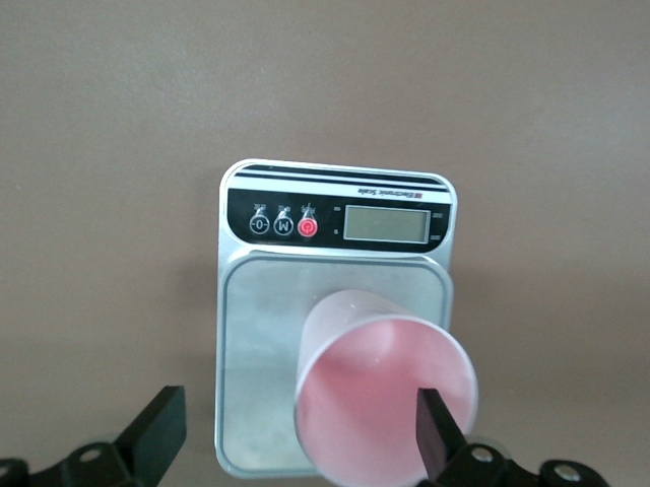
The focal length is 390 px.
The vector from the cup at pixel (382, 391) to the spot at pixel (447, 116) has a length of 18 centimetres.
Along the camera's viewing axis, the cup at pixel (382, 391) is 22 centimetres out.
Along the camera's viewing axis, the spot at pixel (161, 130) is 24 centimetres out.
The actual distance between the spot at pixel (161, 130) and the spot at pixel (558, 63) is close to 26 centimetres.
